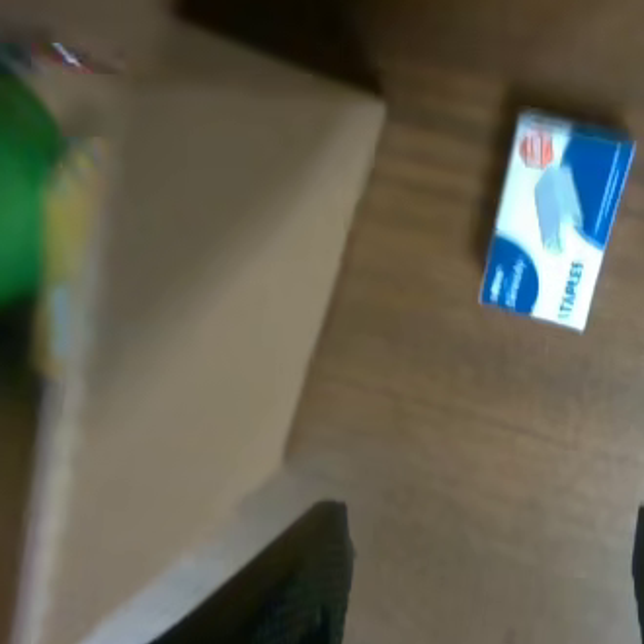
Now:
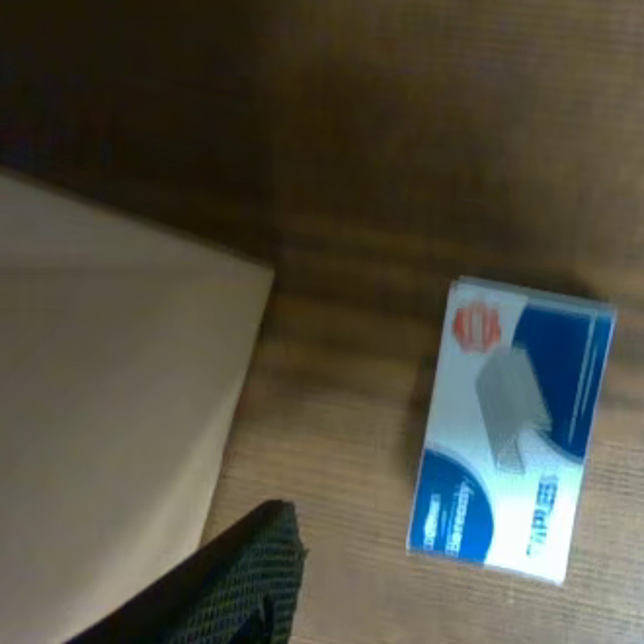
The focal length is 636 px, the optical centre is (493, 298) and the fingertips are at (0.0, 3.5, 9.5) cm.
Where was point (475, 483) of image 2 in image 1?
[528, 259]
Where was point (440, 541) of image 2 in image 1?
[501, 298]
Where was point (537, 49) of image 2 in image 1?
out of view
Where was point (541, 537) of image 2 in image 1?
[571, 300]
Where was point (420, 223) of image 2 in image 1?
[497, 66]
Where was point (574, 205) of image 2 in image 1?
[614, 60]
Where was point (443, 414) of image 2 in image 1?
[509, 211]
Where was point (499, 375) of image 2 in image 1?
[550, 186]
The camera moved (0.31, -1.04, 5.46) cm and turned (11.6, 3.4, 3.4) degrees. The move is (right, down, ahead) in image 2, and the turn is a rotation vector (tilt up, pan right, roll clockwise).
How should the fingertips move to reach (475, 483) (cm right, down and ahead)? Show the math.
Match in image 1: (528, 259)
Lens distortion: small
Corrected for the turn = (528, 259) rotated by (-11.6, -3.4, -3.4) degrees = (492, 387)
Disparity in y = 387 - 483 = -96 px
Pixels from centre = 387 - 298 = 89 px
Depth = (focal length · move down - pixels from centre · move ahead) / disparity = (636 · (-1.04) - 89 · 5.46) / (-96) = (-661.44 - 485.94) / (-96) = -1147.38 / (-96) = 12.0 cm
Right of the camera = (x - centre x) · depth / focal length = (475 - 493) · 12.0 / 636 = -0.3 cm
Down from the camera = (y - centre y) · depth / focal length = (483 - 298) · 12.0 / 636 = 3.5 cm
From the fingertips = (right, down, depth) - fingertips = (-0.3, 3.5, 12.0) - (0.0, 3.5, 9.5) = (-0.3, 0.0, 2.5) cm
Would the fingertips close on that exact spot? no
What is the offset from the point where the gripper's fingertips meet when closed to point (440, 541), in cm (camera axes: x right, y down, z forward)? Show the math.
Match in image 1: (501, 298)
Lens distortion: small
Corrected for the turn = (501, 298) rotated by (-11.6, -3.4, -3.4) degrees = (467, 429)
Disparity in y = 429 - 541 = -112 px
Pixels from centre = 429 - 298 = 131 px
Depth = (focal length · move down - pixels from centre · move ahead) / disparity = (636 · (-1.04) - 131 · 5.46) / (-112) = (-661.44 - 715.26) / (-112) = -1376.7 / (-112) = 12.3 cm
Right of the camera = (x - centre x) · depth / focal length = (440 - 493) · 12.3 / 636 = -1.0 cm
Down from the camera = (y - centre y) · depth / focal length = (541 - 298) · 12.3 / 636 = 4.7 cm
From the fingertips = (right, down, depth) - fingertips = (-1.0, 4.7, 12.3) - (0.0, 3.5, 9.5) = (-1.0, 1.2, 2.8) cm
Would the fingertips close on that exact spot? no
